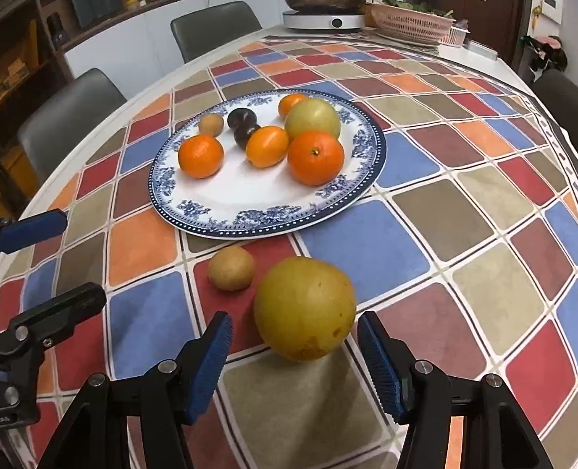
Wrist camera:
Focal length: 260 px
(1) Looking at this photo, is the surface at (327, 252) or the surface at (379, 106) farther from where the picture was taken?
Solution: surface at (379, 106)
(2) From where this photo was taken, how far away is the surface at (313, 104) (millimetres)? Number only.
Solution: 193
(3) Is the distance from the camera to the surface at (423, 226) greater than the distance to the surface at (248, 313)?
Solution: Yes.
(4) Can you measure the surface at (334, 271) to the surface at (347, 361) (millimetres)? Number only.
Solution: 53
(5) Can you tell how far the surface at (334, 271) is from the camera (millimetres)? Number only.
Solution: 111
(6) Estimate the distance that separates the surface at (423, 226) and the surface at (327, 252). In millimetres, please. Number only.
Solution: 73
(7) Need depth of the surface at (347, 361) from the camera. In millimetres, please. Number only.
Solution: 122
